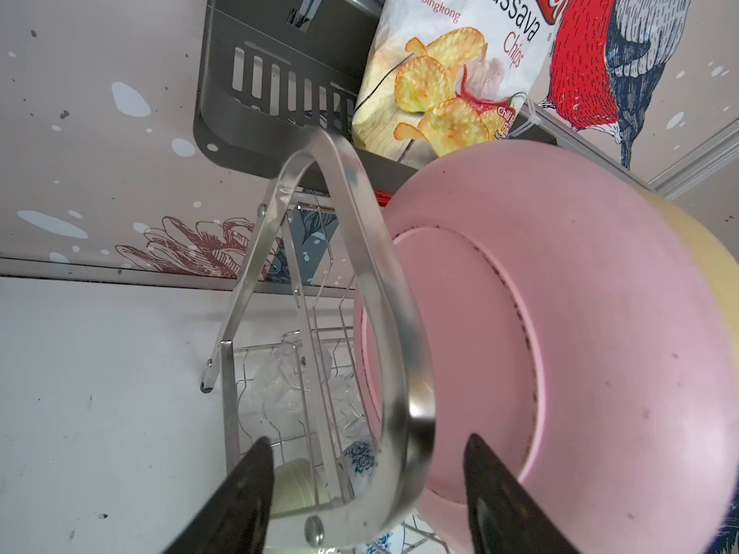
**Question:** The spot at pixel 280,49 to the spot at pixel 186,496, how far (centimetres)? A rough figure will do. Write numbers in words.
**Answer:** Forty-four centimetres.

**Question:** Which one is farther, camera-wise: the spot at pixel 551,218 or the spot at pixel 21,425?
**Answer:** The spot at pixel 21,425.

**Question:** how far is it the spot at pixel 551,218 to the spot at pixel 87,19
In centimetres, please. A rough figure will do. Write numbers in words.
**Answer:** Thirty-eight centimetres.

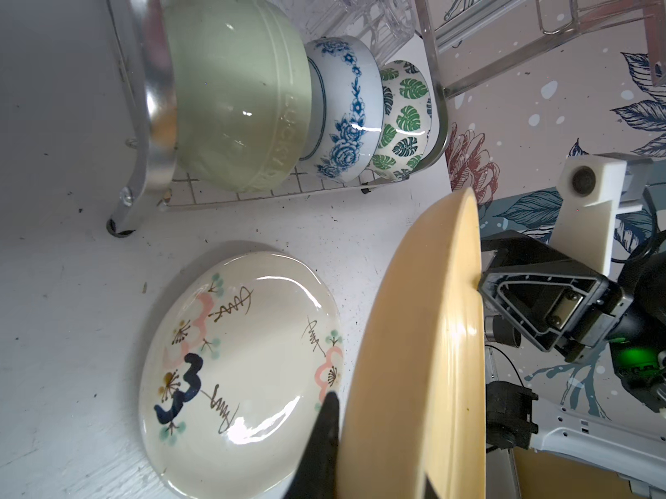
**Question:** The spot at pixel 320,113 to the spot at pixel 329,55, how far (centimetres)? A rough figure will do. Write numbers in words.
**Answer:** Four centimetres.

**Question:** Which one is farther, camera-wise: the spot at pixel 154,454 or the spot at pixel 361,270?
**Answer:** The spot at pixel 361,270.

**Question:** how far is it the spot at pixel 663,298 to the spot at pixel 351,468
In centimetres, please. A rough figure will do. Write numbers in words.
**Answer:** Thirty centimetres.

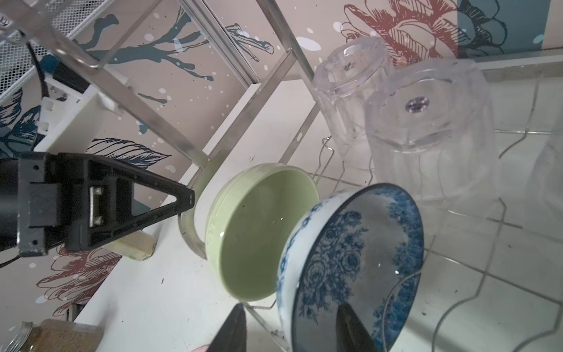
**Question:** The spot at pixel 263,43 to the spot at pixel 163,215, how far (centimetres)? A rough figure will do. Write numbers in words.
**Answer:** Fifty-three centimetres.

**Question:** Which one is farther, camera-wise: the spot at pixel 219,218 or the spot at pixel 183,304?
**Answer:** The spot at pixel 183,304.

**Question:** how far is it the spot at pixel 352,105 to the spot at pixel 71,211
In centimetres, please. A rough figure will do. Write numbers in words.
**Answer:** Twenty-three centimetres.

